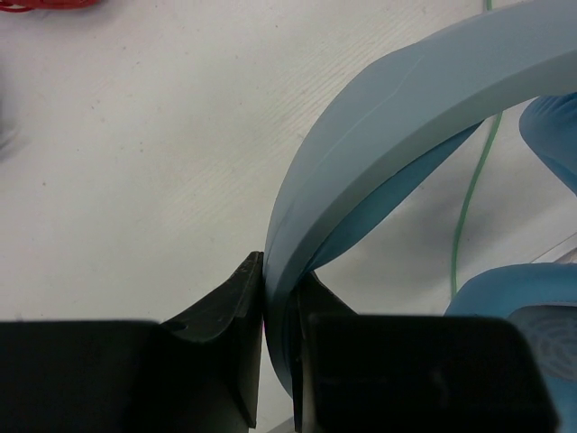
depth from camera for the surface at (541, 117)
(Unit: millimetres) 121 millimetres
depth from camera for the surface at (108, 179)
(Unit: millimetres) 323 millimetres
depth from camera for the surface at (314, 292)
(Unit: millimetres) 96 millimetres
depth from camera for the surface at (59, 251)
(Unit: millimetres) 336 millimetres
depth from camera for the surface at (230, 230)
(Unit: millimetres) 323 millimetres
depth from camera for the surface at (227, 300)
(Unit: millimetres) 92 millimetres
